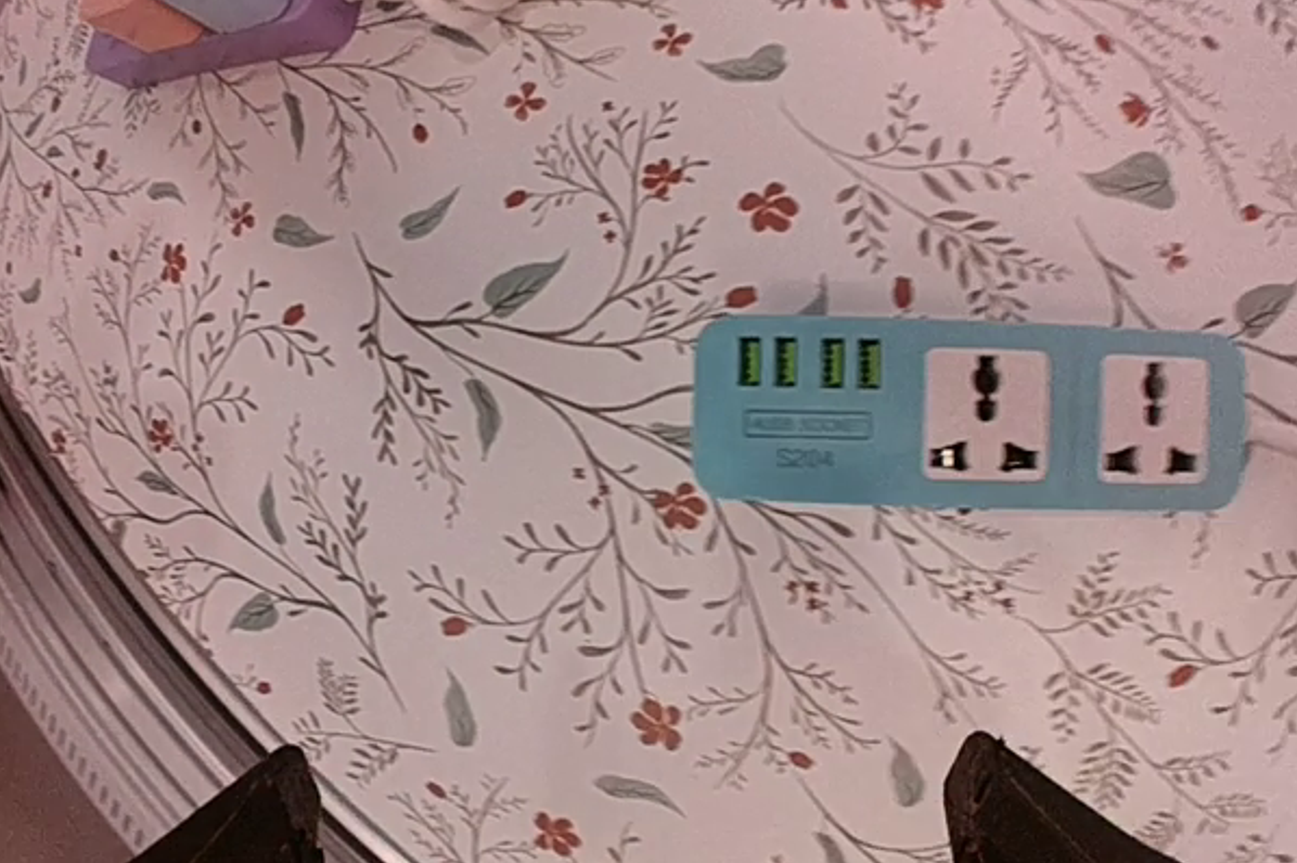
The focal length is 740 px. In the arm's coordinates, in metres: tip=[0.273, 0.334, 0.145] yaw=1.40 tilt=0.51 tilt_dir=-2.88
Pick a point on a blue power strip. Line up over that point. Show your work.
Blue power strip: at (820, 406)
Spot straight below the gripper: (728, 593)
Gap right in the image: about 0.029 m
Gap up in the image: about 0.056 m
Image right, in the arm's axes = (cos(yaw), sin(yaw)) = (cos(1.40), sin(1.40)) = (0.170, 0.985)
Image up, in the arm's axes = (-sin(yaw), cos(yaw)) = (-0.985, 0.170)
Move = gap right * image right + gap up * image up = 0.029 * (0.170, 0.985) + 0.056 * (-0.985, 0.170) = (-0.050, 0.038) m
Target = tip + move = (0.273, 0.334) + (-0.050, 0.038) = (0.223, 0.372) m
Distance to move = sqrt((-0.050)^2 + 0.038^2) = 0.063 m
Lined up already (within 0.02 m)? 0.063 >= 0.02, so no
